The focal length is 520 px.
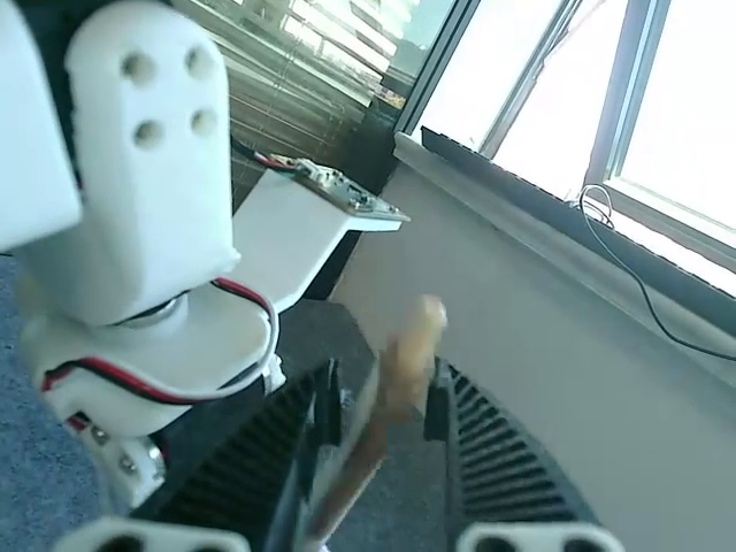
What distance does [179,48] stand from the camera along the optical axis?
0.274ft

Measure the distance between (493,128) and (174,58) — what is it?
78.6 centimetres

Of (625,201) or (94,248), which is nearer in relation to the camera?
(94,248)

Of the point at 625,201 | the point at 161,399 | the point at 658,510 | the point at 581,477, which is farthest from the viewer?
the point at 625,201

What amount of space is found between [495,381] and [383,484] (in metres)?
0.162

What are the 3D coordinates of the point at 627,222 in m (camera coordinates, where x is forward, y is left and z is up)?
(0.939, -0.445, 0.098)

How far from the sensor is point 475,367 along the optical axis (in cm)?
57.7

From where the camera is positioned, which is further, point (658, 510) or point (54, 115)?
point (658, 510)

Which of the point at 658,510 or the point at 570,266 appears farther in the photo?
the point at 570,266

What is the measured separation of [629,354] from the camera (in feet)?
1.493

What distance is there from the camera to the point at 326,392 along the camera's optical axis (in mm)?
115

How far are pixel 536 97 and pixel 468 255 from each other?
38.0 cm

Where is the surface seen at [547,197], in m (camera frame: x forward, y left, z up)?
(0.496, -0.160, 0.076)

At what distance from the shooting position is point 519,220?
531 mm

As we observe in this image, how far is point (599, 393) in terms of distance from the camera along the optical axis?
1.540 ft

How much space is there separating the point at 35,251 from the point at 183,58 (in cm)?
5.3

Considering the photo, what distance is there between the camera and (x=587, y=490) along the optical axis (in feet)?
1.531

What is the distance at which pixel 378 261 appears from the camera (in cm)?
73.3

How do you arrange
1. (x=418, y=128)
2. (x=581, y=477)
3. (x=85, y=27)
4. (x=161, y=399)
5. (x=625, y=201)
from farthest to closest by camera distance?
(x=625, y=201) → (x=418, y=128) → (x=581, y=477) → (x=161, y=399) → (x=85, y=27)

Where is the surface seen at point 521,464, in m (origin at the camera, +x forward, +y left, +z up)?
(0.090, -0.024, -0.033)

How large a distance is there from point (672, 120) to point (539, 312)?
54.9 cm

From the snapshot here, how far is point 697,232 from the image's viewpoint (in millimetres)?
839

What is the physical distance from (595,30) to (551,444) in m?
0.668
